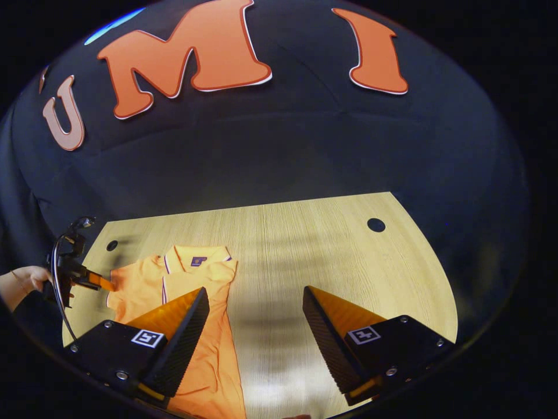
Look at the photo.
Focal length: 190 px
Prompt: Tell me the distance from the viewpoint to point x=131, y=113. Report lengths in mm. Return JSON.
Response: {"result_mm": 263}

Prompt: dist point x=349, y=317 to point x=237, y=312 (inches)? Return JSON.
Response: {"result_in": 11}

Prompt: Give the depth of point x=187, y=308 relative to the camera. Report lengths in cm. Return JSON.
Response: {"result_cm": 10}

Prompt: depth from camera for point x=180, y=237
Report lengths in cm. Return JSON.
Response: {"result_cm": 48}

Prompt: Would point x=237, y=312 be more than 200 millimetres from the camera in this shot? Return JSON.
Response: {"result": true}

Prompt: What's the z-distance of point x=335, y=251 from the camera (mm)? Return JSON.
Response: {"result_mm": 410}

